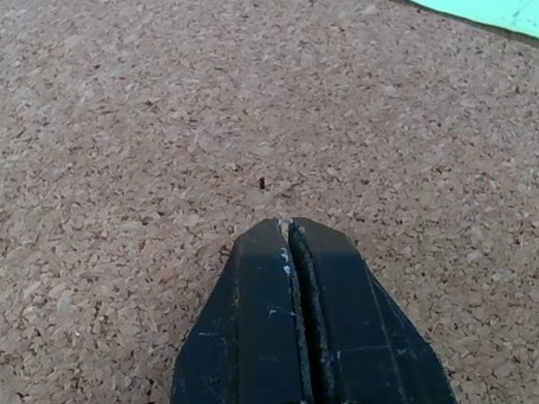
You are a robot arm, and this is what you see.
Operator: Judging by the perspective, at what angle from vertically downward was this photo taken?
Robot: 39°
